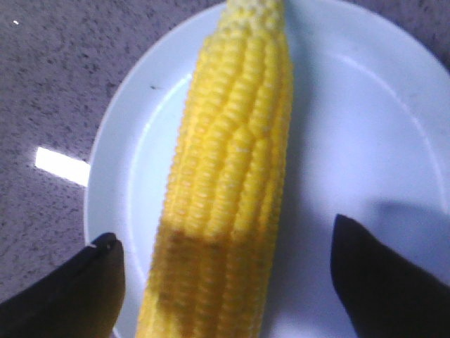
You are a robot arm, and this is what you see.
Q1. relative to the plate at (x=369, y=148), is the corn left or right in the picture?
A1. Left

Q2. Direction in the image for moving the plate at (x=369, y=148) to the corn? Answer up or down.
A2. Down

